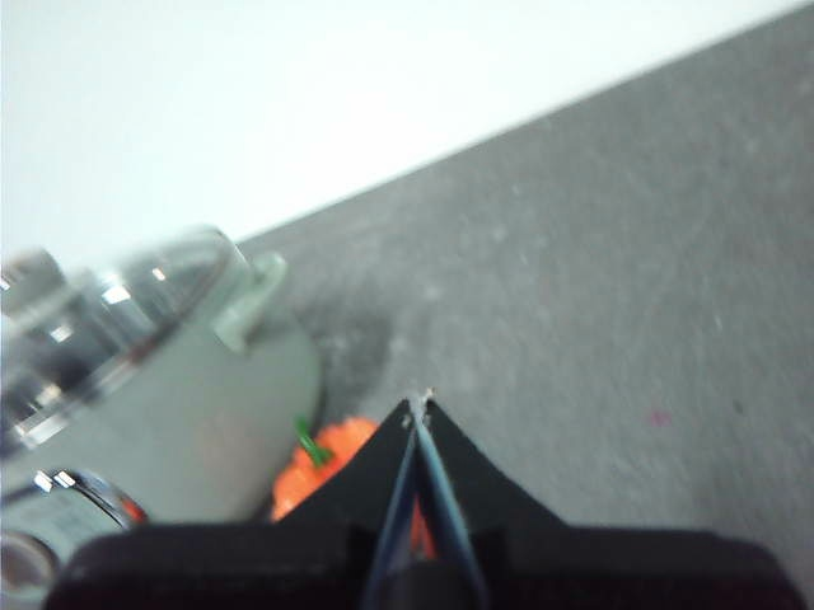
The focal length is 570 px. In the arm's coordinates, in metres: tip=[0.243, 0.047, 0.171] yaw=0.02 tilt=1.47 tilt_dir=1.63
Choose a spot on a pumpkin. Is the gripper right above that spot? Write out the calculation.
Pumpkin: at (324, 464)
Spot straight below the gripper: below the picture
Gap right in the picture ≈ -0.094 m
Gap up in the picture ≈ 0.120 m
Picture right, in the arm's axes = (cos(yaw), sin(yaw)) = (cos(0.02), sin(0.02)) = (1.000, 0.020)
Picture up, in the arm's axes = (-sin(yaw), cos(yaw)) = (-0.020, 1.000)
Move = gap right · picture right + gap up · picture up = -0.094 · (1.000, 0.020) + 0.120 · (-0.020, 1.000) = (-0.096, 0.118) m
Target = tip + move = (0.243, 0.047) + (-0.096, 0.118) = (0.147, 0.165) m
Distance to move = √((-0.096)² + 0.118²) = 0.152 m
Lined up (within 0.02 m)? 0.152 ≥ 0.02, so no
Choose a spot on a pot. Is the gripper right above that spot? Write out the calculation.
Pot: at (167, 395)
Spot straight below the gripper: below the picture
Gap right in the picture ≈ -0.163 m
Gap up in the picture ≈ 0.145 m
Picture right, in the arm's axes = (cos(yaw), sin(yaw)) = (cos(0.02), sin(0.02)) = (1.000, 0.020)
Picture up, in the arm's axes = (-sin(yaw), cos(yaw)) = (-0.020, 1.000)
Move = gap right · picture right + gap up · picture up = -0.163 · (1.000, 0.020) + 0.145 · (-0.020, 1.000) = (-0.166, 0.142) m
Target = tip + move = (0.243, 0.047) + (-0.166, 0.142) = (0.077, 0.189) m
Distance to move = √((-0.166)² + 0.142²) = 0.218 m
Lined up (within 0.02 m)? 0.218 ≥ 0.02, so no
